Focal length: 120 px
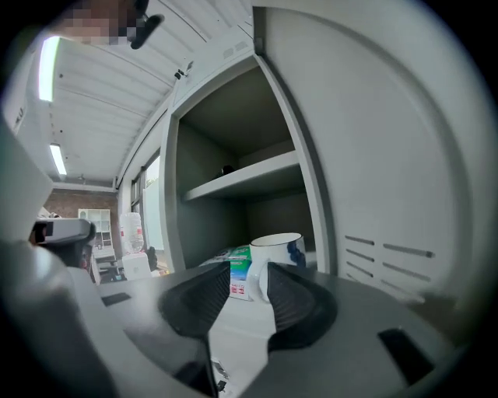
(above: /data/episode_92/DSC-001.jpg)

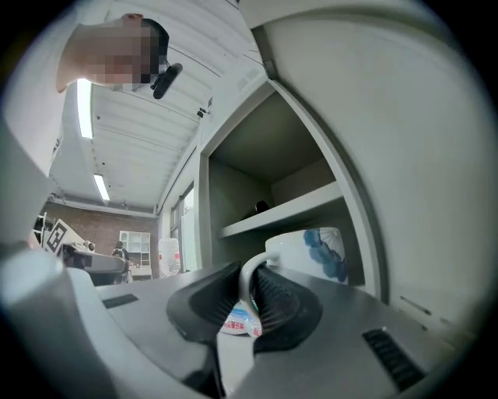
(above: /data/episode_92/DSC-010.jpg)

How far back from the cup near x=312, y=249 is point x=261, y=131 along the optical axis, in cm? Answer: Point x=261, y=131 sits deeper in the scene than the cup near x=312, y=249, by 18 cm.
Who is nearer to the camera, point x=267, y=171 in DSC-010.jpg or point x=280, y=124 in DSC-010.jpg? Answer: Of point x=267, y=171 in DSC-010.jpg and point x=280, y=124 in DSC-010.jpg, the camera is closer to point x=280, y=124 in DSC-010.jpg.
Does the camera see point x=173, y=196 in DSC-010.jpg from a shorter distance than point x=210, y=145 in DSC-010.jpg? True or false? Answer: false
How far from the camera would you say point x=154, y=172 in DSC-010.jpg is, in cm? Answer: Measured from the camera, point x=154, y=172 in DSC-010.jpg is 220 cm away.
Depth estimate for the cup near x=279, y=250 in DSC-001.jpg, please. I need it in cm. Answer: The cup near x=279, y=250 in DSC-001.jpg has a depth from the camera of 13 cm.
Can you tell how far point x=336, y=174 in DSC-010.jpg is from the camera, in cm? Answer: The distance between the lens and point x=336, y=174 in DSC-010.jpg is 8 cm.
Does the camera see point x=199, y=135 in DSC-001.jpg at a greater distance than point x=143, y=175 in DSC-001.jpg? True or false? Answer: false
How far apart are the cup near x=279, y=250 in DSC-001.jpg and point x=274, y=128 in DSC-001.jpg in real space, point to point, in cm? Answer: In the real scene, the cup near x=279, y=250 in DSC-001.jpg and point x=274, y=128 in DSC-001.jpg are separated by 43 cm, point to point.
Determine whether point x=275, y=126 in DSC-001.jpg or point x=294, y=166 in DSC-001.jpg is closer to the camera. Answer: Point x=275, y=126 in DSC-001.jpg and point x=294, y=166 in DSC-001.jpg differ in depth, and the closer of them is point x=294, y=166 in DSC-001.jpg.
